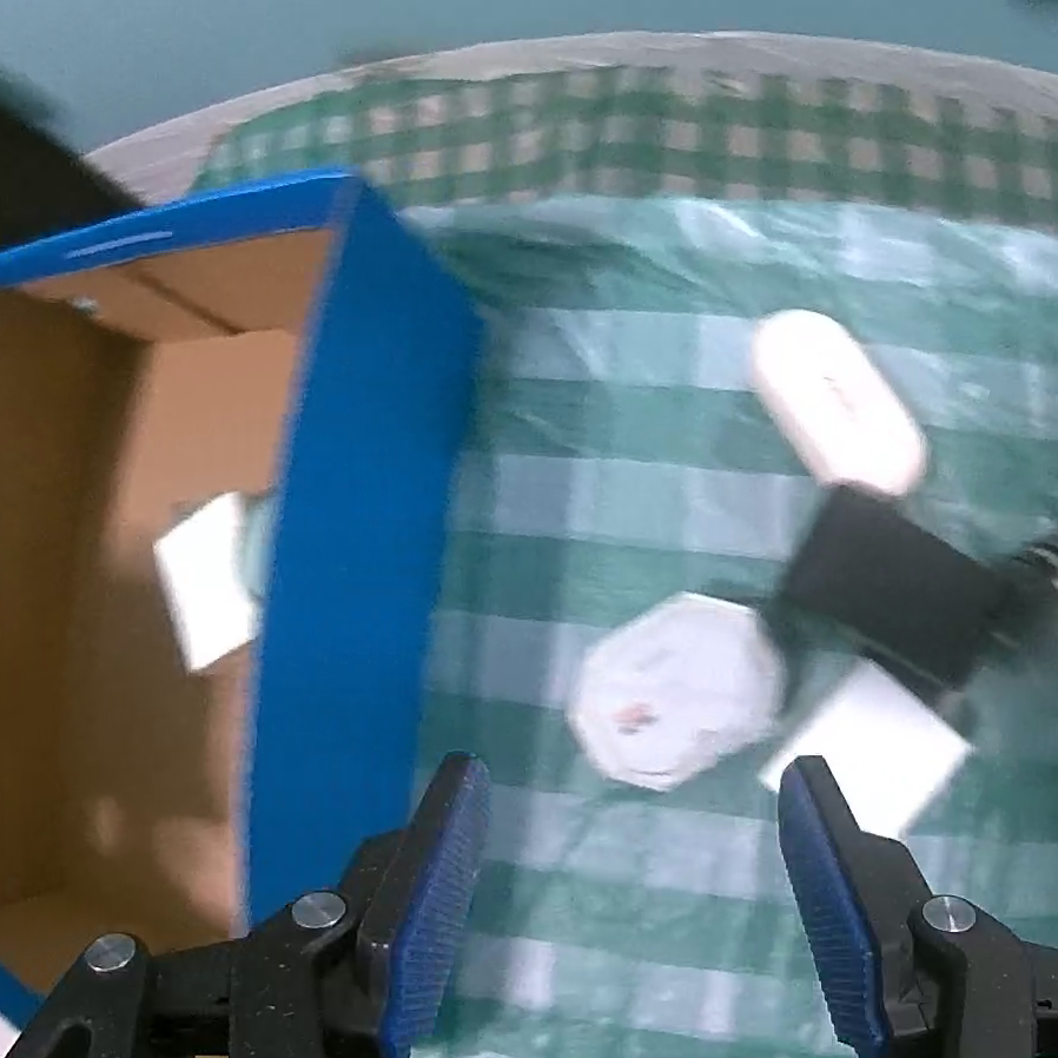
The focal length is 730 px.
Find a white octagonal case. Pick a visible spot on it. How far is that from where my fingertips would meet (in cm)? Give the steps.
Where the fingertips would meet: at (638, 792), depth: about 12.9 cm
White octagonal case: at (674, 688), depth: about 23.0 cm
Forward = object depth - fingertip depth = 23.0 - 12.9 = 10.1 cm
Right of the fingertips: about 1.2 cm
Down from the fingertips: about -0.6 cm
Straight-line distance = sqrt(forward^2 + right^2 + down^2) = sqrt(10.1^2 + 1.2^2 + (-0.6)^2) = 10.2 cm
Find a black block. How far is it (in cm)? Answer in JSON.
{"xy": [885, 583], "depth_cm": 20.3}
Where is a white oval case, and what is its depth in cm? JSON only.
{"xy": [840, 408], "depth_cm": 22.3}
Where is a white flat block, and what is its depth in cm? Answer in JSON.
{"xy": [868, 759], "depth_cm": 21.3}
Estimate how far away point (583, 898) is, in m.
0.249
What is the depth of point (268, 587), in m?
0.156
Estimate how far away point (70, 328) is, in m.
0.264
